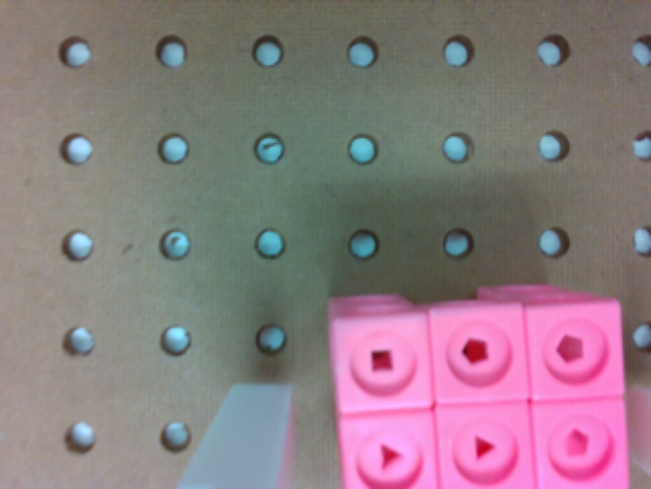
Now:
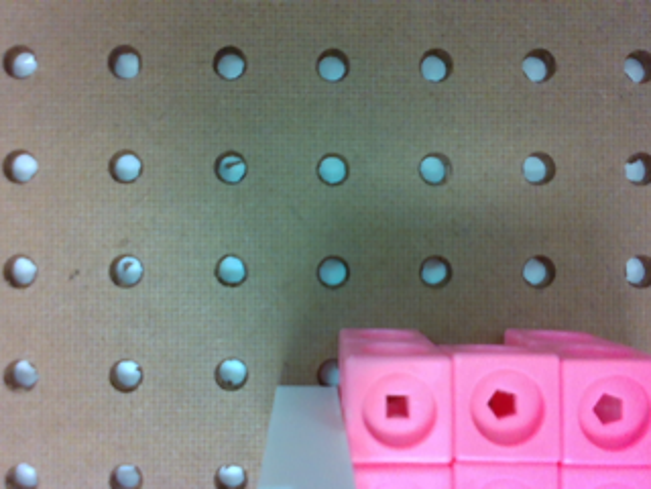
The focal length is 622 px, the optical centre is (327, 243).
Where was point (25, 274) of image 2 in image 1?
[82, 248]
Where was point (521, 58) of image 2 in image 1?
[537, 43]
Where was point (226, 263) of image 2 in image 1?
[265, 237]
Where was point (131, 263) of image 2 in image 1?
[178, 238]
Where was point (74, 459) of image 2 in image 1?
[128, 417]
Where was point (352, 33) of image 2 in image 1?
[381, 22]
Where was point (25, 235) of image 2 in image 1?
[81, 212]
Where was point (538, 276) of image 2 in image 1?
[553, 246]
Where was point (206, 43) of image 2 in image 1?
[246, 33]
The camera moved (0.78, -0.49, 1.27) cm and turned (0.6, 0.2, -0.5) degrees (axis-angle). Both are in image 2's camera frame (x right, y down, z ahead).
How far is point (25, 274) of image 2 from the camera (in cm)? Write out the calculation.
In image 1: (82, 248)
Lens distortion: small
Corrected for the turn = (82, 248) rotated by (-0.6, -0.2, 0.5) degrees = (79, 252)
Parallax in x = 79 - 25 = 54 px
Pixels from centre = 79 - 327 = -248 px
Depth = (focal length * move right - pixels from centre * move ahead) / parallax = (622 * 0.78 - (-248) * 1.27) / 54 = (485.16 - (-314.96)) / 54 = 800.12 / 54 = 14.8 cm
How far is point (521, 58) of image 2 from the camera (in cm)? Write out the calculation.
In image 1: (537, 43)
Lens distortion: small
Corrected for the turn = (537, 43) rotated by (-0.6, -0.2, 0.5) degrees = (536, 52)
Parallax in x = 536 - 521 = 15 px
Pixels from centre = 536 - 327 = 209 px
Depth = (focal length * move right - pixels from centre * move ahead) / parallax = (622 * 0.78 - 209 * 1.27) / 15 = (485.16 - 265.43) / 15 = 219.73 / 15 = 14.6 cm
